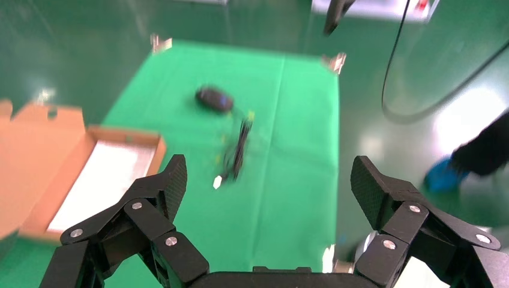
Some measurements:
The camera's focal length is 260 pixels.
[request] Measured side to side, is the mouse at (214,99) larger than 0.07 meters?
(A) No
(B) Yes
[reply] A
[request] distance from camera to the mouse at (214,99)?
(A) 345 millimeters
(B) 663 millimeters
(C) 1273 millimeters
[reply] B
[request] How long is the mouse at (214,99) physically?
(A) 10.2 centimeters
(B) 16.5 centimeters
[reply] A
